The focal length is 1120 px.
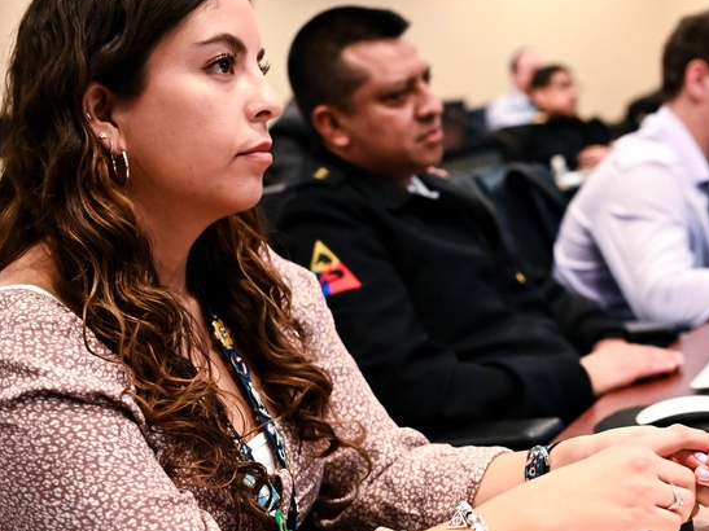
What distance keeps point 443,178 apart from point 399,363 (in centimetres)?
75

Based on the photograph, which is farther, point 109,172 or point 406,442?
point 406,442

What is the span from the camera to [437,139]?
7.31ft

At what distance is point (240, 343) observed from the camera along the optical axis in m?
1.26

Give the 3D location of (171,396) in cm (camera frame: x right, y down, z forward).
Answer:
(-16, 12, 103)

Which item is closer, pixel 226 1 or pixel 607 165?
pixel 226 1

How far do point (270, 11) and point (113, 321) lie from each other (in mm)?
7851

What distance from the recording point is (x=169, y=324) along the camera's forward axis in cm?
110

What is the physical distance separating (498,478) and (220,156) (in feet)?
1.45

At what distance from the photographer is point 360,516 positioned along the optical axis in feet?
4.13

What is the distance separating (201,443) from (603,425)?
22.3 inches

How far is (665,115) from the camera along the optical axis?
2.67 metres

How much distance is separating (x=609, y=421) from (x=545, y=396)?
472 millimetres

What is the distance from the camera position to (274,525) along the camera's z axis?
1099mm

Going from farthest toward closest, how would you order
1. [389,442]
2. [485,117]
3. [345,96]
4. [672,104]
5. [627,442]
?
1. [485,117]
2. [672,104]
3. [345,96]
4. [389,442]
5. [627,442]

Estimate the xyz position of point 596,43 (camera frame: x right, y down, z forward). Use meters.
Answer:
(2.10, -1.94, 9.58)

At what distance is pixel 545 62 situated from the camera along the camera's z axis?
9.34m

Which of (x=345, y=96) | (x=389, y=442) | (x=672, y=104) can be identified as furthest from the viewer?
(x=672, y=104)

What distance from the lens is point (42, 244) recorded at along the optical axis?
111 centimetres

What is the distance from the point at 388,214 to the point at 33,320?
109cm

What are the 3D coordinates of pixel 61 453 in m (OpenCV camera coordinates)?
(-0.23, 0.15, 0.90)

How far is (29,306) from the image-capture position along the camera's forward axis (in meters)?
0.99

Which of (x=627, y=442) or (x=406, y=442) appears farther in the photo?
(x=406, y=442)
